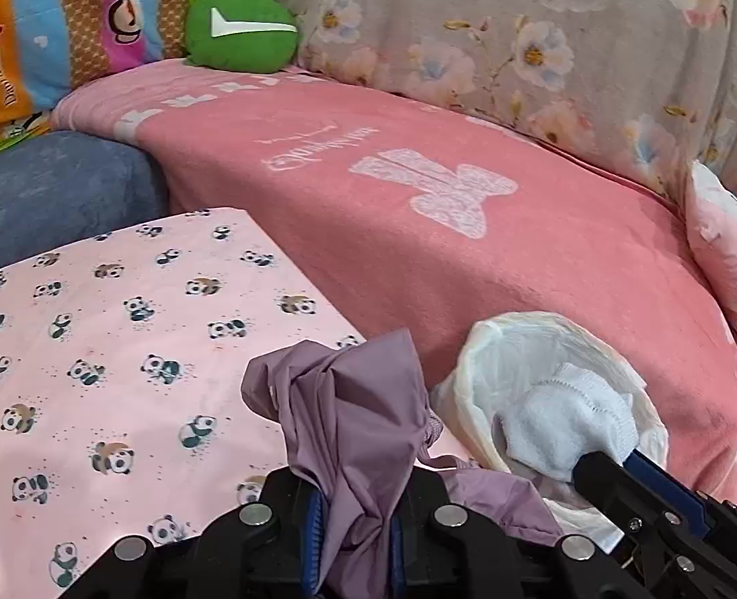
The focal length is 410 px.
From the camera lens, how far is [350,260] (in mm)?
531

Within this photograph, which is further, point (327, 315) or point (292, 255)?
point (292, 255)

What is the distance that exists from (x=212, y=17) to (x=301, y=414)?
4.084 ft

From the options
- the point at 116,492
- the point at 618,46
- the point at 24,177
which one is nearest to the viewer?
the point at 116,492

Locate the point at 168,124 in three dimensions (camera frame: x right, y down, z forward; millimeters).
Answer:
(-350, -317, 627)

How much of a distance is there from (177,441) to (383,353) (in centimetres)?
23.6

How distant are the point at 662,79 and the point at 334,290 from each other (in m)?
0.88

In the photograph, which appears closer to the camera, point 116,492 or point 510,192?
point 116,492

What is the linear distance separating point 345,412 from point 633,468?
0.433 feet

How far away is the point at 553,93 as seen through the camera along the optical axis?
0.84 meters

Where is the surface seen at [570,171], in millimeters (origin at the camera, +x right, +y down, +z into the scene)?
(443, -287, 806)

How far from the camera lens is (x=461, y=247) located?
470mm

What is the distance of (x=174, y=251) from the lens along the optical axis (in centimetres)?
42.2

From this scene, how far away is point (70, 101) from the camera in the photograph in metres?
0.70

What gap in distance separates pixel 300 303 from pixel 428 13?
2.900 ft

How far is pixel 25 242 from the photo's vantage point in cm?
46.6

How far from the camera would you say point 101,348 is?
0.30 meters

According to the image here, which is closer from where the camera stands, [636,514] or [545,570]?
[545,570]

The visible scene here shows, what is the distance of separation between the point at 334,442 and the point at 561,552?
0.05 m

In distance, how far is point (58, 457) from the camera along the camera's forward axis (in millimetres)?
221

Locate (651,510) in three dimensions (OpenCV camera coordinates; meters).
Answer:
(0.098, 0.069, 0.103)

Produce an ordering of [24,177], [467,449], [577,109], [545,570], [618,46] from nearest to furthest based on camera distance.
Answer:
[545,570] → [467,449] → [24,177] → [618,46] → [577,109]

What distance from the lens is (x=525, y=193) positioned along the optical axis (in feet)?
2.12
